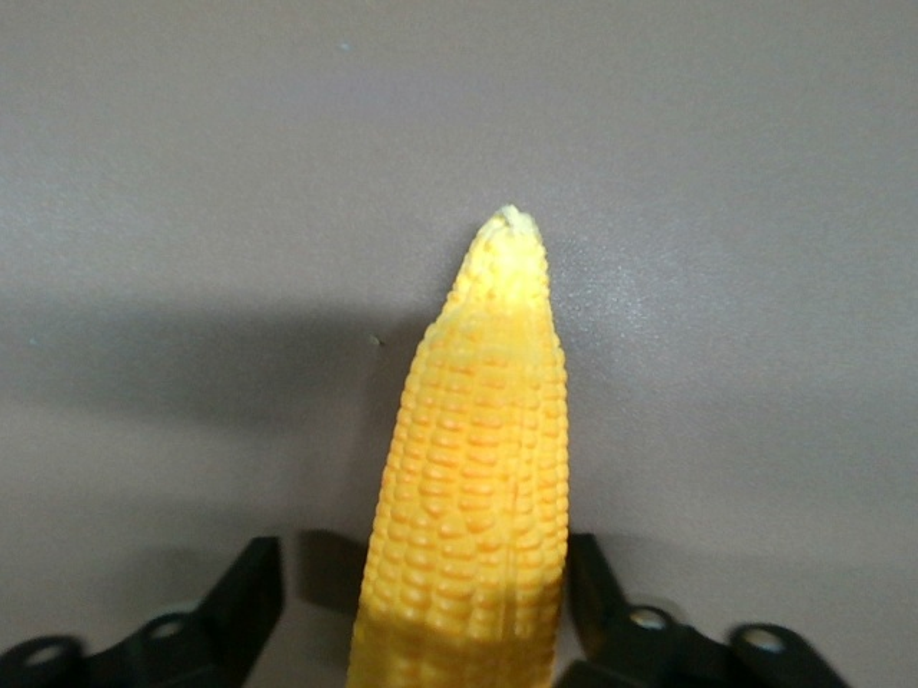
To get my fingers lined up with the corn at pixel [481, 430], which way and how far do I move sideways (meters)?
right 0.014 meters
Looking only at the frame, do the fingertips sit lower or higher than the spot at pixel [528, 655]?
higher
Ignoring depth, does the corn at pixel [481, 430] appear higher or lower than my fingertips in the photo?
higher
